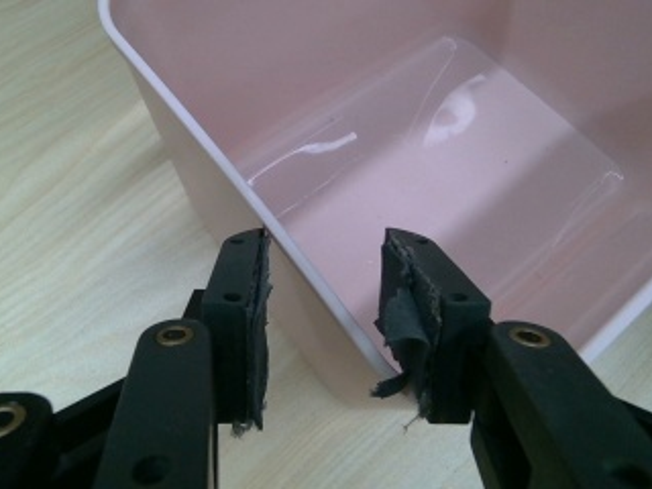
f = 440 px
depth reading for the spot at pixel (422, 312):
9 centimetres.
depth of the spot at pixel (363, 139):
25 centimetres.
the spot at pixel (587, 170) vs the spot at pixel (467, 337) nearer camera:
The spot at pixel (467, 337).
